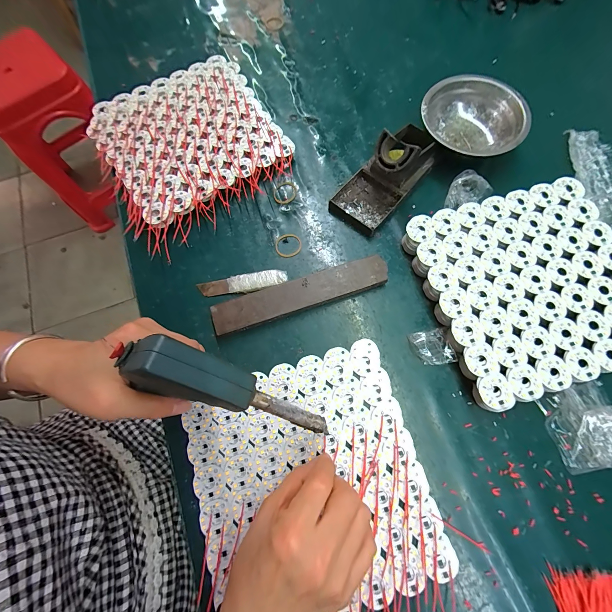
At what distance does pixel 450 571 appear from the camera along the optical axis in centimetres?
24.4

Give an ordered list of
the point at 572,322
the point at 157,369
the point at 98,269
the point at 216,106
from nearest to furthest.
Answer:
the point at 157,369 < the point at 572,322 < the point at 216,106 < the point at 98,269

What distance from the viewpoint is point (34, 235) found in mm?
1102

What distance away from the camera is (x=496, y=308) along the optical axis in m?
0.288

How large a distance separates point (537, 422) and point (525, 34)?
0.577 m

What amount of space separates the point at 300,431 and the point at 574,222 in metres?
0.382

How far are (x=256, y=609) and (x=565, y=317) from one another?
371 millimetres

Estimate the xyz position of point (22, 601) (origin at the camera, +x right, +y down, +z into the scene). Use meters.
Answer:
(-0.170, 0.177, 0.165)

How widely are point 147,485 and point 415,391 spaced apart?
326 millimetres

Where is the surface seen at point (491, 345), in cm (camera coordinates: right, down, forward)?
(18.8, 4.0, 27.9)

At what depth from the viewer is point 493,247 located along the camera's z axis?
1.009 feet

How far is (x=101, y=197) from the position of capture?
3.233 ft

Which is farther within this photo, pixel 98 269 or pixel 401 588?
pixel 98 269

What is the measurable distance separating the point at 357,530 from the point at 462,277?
25.7 centimetres

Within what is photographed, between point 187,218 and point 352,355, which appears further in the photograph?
point 187,218

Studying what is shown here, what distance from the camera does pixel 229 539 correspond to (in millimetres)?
253

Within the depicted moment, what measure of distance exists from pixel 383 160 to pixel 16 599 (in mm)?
455

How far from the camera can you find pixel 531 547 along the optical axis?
251 millimetres

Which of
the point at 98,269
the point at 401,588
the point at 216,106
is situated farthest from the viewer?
the point at 98,269

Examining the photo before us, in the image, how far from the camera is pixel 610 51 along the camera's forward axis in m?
0.415

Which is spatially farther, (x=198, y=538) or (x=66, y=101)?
(x=66, y=101)

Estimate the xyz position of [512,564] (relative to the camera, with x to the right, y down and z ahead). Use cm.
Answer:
(18.6, 23.3, 24.8)

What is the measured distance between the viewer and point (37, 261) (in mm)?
1074
